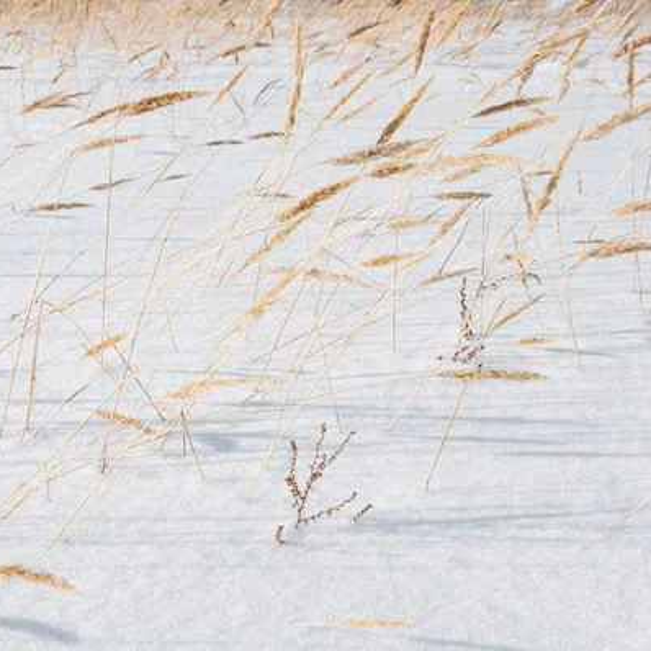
I'd like the distance from the camera to the clump of dry grass located at (146, 105).

1.97 m.

Could you estimate how far the straw-colored grass located at (20, 576) is from the camera?

1.52 m.

